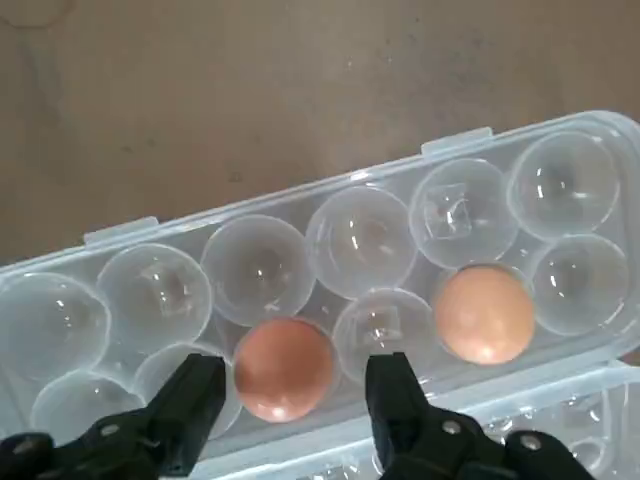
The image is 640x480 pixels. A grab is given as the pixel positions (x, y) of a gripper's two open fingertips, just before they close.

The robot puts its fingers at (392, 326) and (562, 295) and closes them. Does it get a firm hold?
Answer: Yes

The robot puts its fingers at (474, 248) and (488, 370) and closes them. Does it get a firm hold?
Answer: Yes

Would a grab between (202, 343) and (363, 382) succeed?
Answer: Yes

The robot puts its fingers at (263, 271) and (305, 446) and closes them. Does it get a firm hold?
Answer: Yes

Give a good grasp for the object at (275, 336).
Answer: [[211, 351], [355, 367]]

